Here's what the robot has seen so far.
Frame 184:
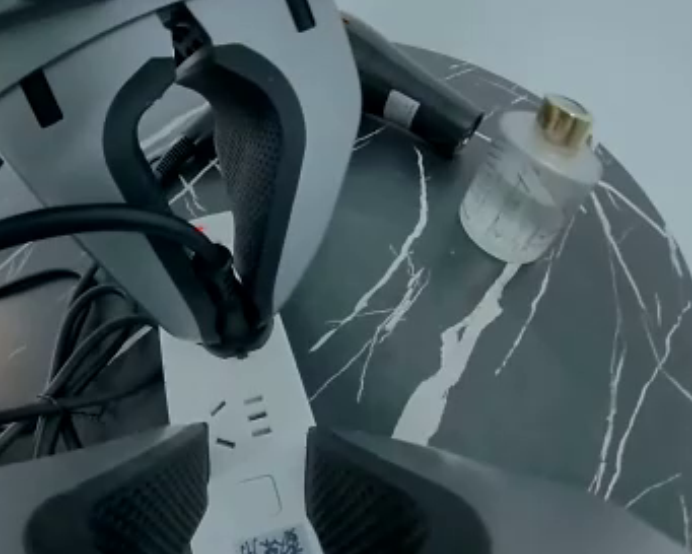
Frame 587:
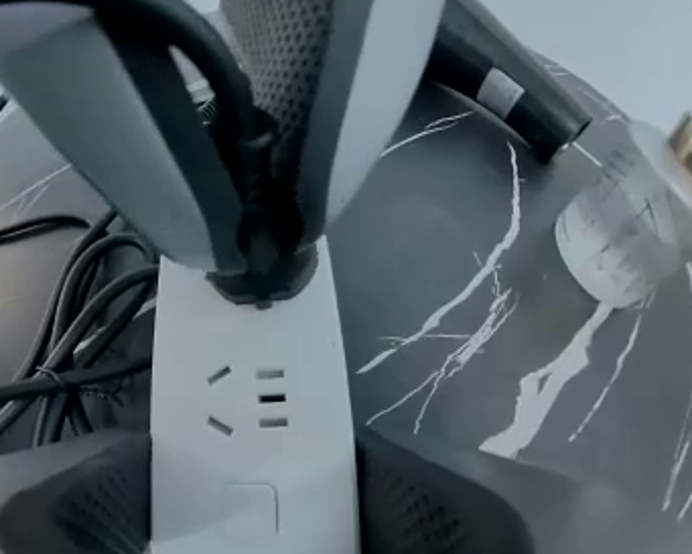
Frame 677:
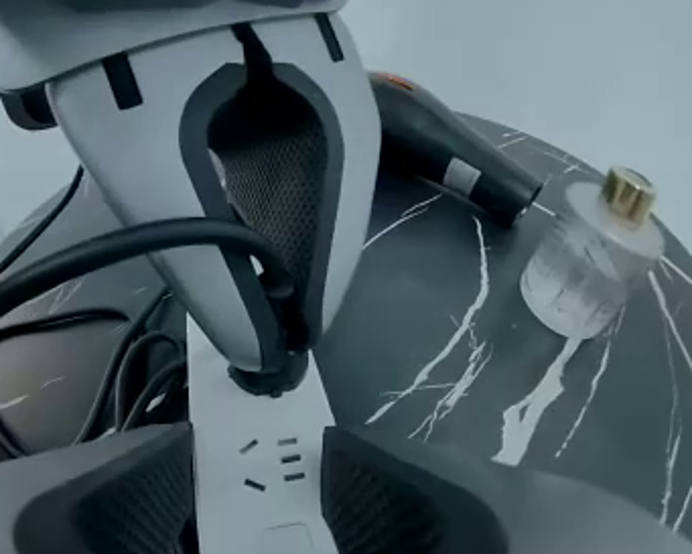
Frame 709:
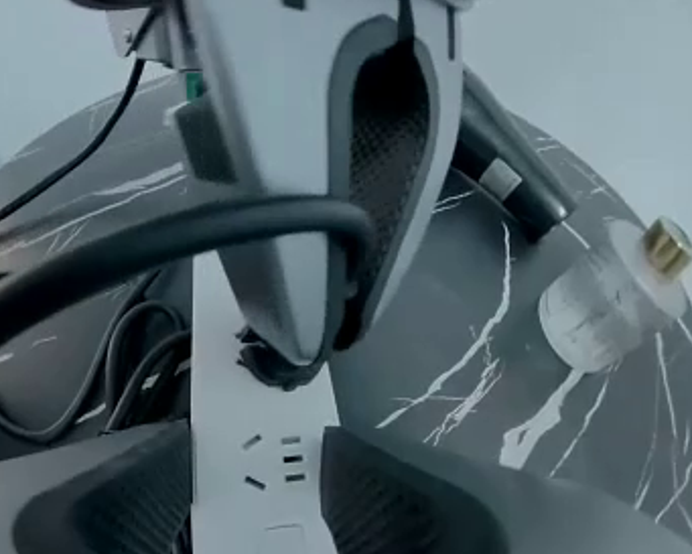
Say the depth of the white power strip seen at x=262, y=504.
Roughly 7 cm from the viewpoint.
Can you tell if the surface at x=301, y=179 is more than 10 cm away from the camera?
No.
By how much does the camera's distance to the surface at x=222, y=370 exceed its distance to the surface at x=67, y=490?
The gap is 6 cm.
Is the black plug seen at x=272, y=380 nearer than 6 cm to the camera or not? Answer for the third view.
No.
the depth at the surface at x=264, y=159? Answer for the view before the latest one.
Close to 12 cm.
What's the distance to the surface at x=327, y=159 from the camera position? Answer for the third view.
Depth: 11 cm.
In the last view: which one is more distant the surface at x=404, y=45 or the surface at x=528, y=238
The surface at x=528, y=238.
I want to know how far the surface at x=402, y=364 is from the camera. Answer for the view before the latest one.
That's 17 cm.
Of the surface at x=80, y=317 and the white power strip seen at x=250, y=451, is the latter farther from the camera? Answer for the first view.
No.
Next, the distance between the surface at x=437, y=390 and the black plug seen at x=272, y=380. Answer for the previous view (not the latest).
roughly 9 cm
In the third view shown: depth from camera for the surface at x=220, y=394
Maybe 9 cm.
